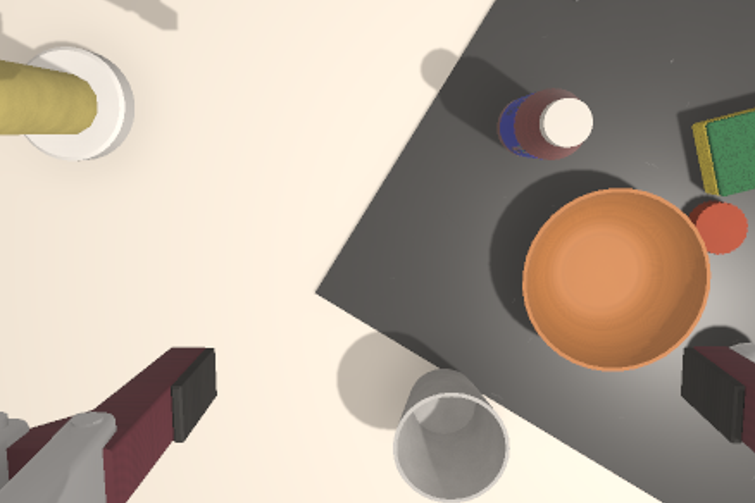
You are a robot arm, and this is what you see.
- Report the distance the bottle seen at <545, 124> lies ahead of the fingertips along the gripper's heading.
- 26.2 cm
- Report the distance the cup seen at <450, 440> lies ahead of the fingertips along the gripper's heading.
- 37.8 cm
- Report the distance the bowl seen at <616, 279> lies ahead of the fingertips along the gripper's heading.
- 38.9 cm
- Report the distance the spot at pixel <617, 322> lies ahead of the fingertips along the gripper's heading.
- 38.4 cm
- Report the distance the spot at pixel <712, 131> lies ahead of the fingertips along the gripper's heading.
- 36.4 cm
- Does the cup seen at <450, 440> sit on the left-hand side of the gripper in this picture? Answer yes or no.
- No
